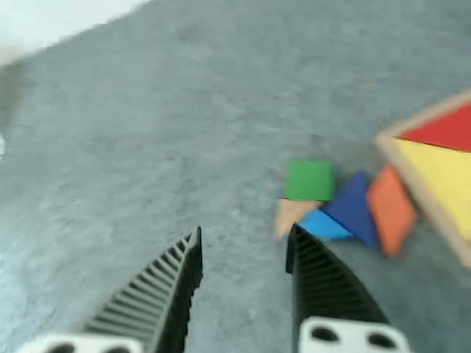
To reach the blue triangle at x=318, y=223 in this image, which way should the red triangle at x=449, y=132 go vertically?
Down
Would you say the green square is narrower than 0.02 metres? Answer yes or no.
No
For the red triangle at x=449, y=132, the stationary target, which direction must the blue triangle at x=318, y=223 be moved horizontally in the image?
Right
If the robot picked up the tan triangle at x=291, y=211, would it need to carry it left or right to reach the yellow triangle at x=444, y=168?
Right
Up or down in the image: which way must the blue triangle at x=318, y=223 move to reach the yellow triangle at x=444, y=168?
Up
Given that the yellow triangle at x=444, y=168 won't move, must the green square go left or right to reach it?
Right
